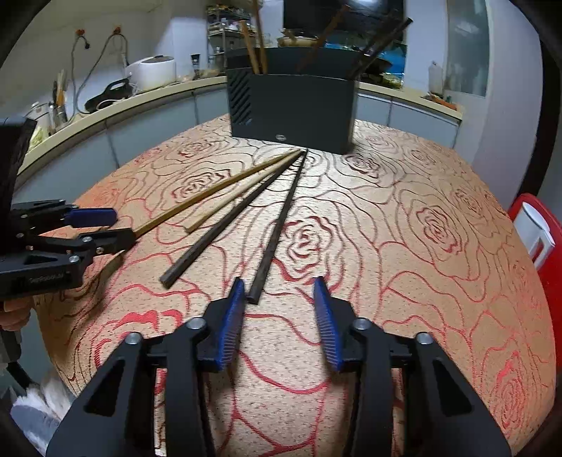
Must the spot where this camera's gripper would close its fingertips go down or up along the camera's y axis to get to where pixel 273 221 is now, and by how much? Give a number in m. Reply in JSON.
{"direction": "up", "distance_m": 0.044}

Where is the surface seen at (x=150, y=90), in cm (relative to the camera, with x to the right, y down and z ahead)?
(-68.2, -73.9, 81.1)

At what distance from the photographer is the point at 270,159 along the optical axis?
277 millimetres

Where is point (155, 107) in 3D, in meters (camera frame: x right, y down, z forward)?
(-0.463, -0.457, 0.612)

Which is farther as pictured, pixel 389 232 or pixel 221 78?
pixel 221 78

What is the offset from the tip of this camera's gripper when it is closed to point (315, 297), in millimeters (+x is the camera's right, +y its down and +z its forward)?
(20, 1, -12)

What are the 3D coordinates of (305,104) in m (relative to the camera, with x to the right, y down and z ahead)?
(0.038, -0.180, 0.270)

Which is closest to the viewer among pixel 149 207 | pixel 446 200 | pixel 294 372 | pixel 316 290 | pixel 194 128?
pixel 294 372

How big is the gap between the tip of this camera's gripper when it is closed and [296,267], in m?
0.022

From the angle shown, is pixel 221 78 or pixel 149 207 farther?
pixel 221 78

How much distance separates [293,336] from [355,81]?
0.984 feet

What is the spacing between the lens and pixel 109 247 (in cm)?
12.6

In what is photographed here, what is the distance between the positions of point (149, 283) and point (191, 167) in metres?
0.184

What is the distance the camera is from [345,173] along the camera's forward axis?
0.250 m

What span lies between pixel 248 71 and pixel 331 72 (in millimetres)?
126

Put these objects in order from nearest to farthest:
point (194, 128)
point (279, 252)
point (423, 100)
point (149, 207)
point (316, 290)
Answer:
point (316, 290), point (279, 252), point (149, 207), point (194, 128), point (423, 100)

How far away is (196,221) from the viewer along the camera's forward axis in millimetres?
173

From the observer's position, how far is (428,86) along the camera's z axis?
99.6cm

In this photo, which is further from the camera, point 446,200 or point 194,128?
point 194,128

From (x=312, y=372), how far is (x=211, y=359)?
5.6cm

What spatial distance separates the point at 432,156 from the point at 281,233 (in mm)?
383

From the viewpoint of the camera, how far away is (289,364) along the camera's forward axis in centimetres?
9.6

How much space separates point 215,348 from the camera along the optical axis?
0.069m

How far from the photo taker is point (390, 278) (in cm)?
13.5

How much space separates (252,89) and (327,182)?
0.653 ft

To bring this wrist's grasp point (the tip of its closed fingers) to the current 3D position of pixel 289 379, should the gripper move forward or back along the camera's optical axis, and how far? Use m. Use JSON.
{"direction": "back", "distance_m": 0.040}

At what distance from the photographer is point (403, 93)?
30.28 inches
